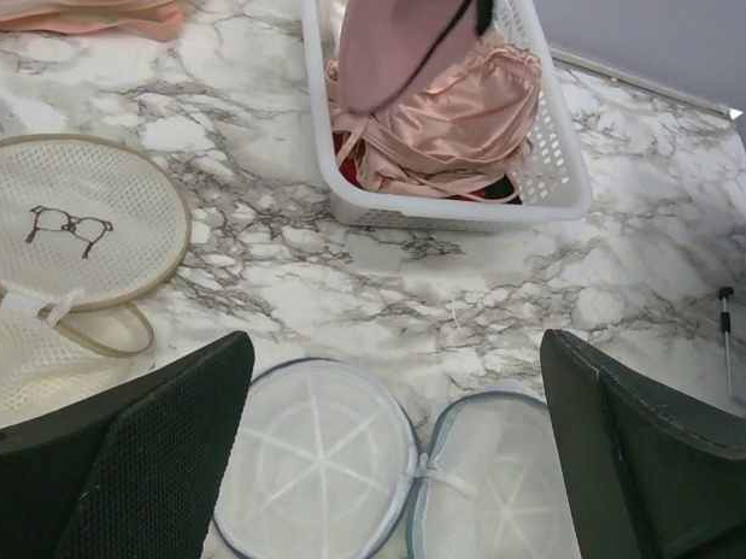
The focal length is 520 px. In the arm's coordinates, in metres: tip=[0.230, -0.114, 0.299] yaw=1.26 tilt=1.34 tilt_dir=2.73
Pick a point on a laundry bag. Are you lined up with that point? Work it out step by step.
Laundry bag: at (60, 215)
Spot straight below the gripper: (263, 455)
Gap right in the image ≈ -0.171 m
Gap up in the image ≈ 0.170 m
Image right, in the arm's axes = (cos(yaw), sin(yaw)) = (cos(1.26), sin(1.26)) = (0.306, 0.952)
Image up, in the arm's axes = (-sin(yaw), cos(yaw)) = (-0.952, 0.306)
Move = gap right × image right + gap up × image up = -0.171 × (0.306, 0.952) + 0.170 × (-0.952, 0.306) = (-0.214, -0.111) m
Target = tip + move = (0.230, -0.114) + (-0.214, -0.111) = (0.016, -0.225) m
Length of the move = √((-0.214)² + (-0.111)²) = 0.241 m
Lined up (within 0.02 m)? 0.241 ≥ 0.02, so no
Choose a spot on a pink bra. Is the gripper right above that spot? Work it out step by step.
Pink bra: at (436, 146)
Spot straight below the gripper: (263, 455)
Gap right in the image ≈ 0.101 m
Gap up in the image ≈ 0.241 m
Image right, in the arm's axes = (cos(yaw), sin(yaw)) = (cos(1.26), sin(1.26)) = (0.306, 0.952)
Image up, in the arm's axes = (-sin(yaw), cos(yaw)) = (-0.952, 0.306)
Move = gap right × image right + gap up × image up = 0.101 × (0.306, 0.952) + 0.241 × (-0.952, 0.306) = (-0.199, 0.170) m
Target = tip + move = (0.230, -0.114) + (-0.199, 0.170) = (0.031, 0.056) m
Length of the move = √((-0.199)² + 0.170²) = 0.262 m
Lined up (within 0.02 m)? 0.262 ≥ 0.02, so no
